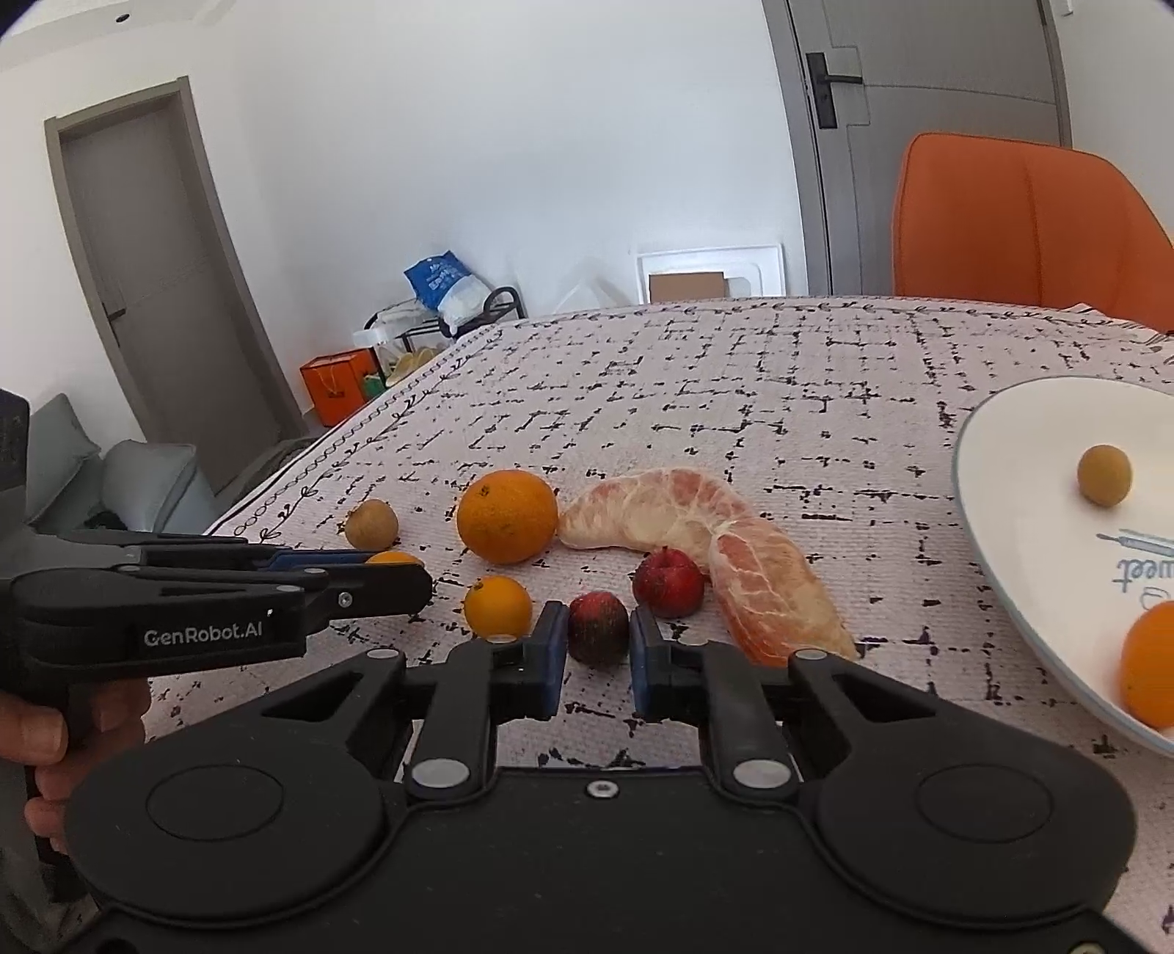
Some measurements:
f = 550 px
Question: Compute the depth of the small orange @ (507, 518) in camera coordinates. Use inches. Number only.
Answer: 8.5

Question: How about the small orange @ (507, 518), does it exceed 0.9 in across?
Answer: Yes

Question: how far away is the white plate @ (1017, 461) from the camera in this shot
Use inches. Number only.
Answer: 6.9

